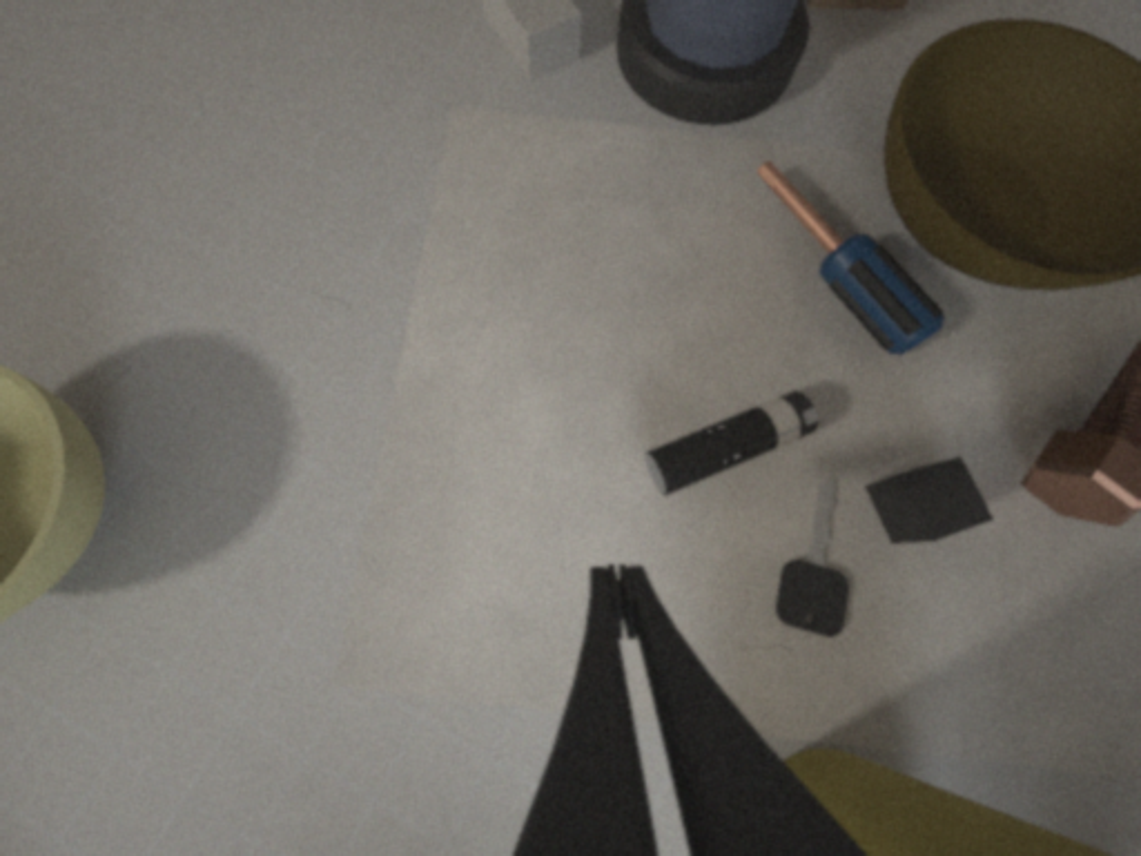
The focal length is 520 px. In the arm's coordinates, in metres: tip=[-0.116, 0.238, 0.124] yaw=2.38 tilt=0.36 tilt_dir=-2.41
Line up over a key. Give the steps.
Key: pixel (814, 580)
Where the gripper would land: (597, 573)
Gap right in the picture ~ 0.081 m
Gap up in the picture ~ -0.004 m
Picture right, in the arm's axes = (cos(yaw), sin(yaw)) = (cos(2.38), sin(2.38)) = (-0.724, 0.690)
Picture up, in the arm's axes = (-sin(yaw), cos(yaw)) = (-0.690, -0.724)
Move = gap right * picture right + gap up * picture up = 0.081 * (-0.724, 0.690) + (-0.004) * (-0.690, -0.724) = (-0.056, 0.059) m
Target = tip + move = (-0.116, 0.238) + (-0.056, 0.059) = (-0.172, 0.297) m
Distance to move = sqrt((-0.056)**2 + 0.059**2) = 0.081 m
Already lined up (within 0.02 m)? 0.081 >= 0.02, so no
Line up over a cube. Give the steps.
Cube: pixel (928, 502)
Where the gripper would land: (597, 573)
Gap right in the picture ~ 0.115 m
Gap up in the picture ~ 0.023 m
Picture right, in the arm's axes = (cos(yaw), sin(yaw)) = (cos(2.38), sin(2.38)) = (-0.724, 0.690)
Picture up, in the arm's axes = (-sin(yaw), cos(yaw)) = (-0.690, -0.724)
Move = gap right * picture right + gap up * picture up = 0.115 * (-0.724, 0.690) + 0.023 * (-0.690, -0.724) = (-0.099, 0.063) m
Target = tip + move = (-0.116, 0.238) + (-0.099, 0.063) = (-0.215, 0.301) m
Distance to move = sqrt((-0.099)**2 + 0.063**2) = 0.117 m
Already lined up (within 0.02 m)? 0.117 >= 0.02, so no
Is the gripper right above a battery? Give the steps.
Battery: pixel (732, 442)
Where the gripper would land: (597, 573)
Gap right in the picture ~ 0.050 m
Gap up in the picture ~ 0.046 m
Picture right, in the arm's axes = (cos(yaw), sin(yaw)) = (cos(2.38), sin(2.38)) = (-0.724, 0.690)
Picture up, in the arm's axes = (-sin(yaw), cos(yaw)) = (-0.690, -0.724)
Move = gap right * picture right + gap up * picture up = 0.050 * (-0.724, 0.690) + 0.046 * (-0.690, -0.724) = (-0.068, 0.001) m
Target = tip + move = (-0.116, 0.238) + (-0.068, 0.001) = (-0.184, 0.239) m
Distance to move = sqrt((-0.068)**2 + 0.001**2) = 0.068 m
Lined up (within 0.02 m)? 0.068 >= 0.02, so no
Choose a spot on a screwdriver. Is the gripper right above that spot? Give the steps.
Screwdriver: pixel (865, 277)
Where the gripper would land: (597, 573)
Gap right in the picture ~ 0.109 m
Gap up in the picture ~ 0.112 m
Picture right, in the arm's axes = (cos(yaw), sin(yaw)) = (cos(2.38), sin(2.38)) = (-0.724, 0.690)
Picture up, in the arm's axes = (-sin(yaw), cos(yaw)) = (-0.690, -0.724)
Move = gap right * picture right + gap up * picture up = 0.109 * (-0.724, 0.690) + 0.112 * (-0.690, -0.724) = (-0.156, -0.006) m
Target = tip + move = (-0.116, 0.238) + (-0.156, -0.006) = (-0.272, 0.232) m
Distance to move = sqrt((-0.156)**2 + (-0.006)**2) = 0.156 m
Lined up (within 0.02 m)? 0.156 >= 0.02, so no
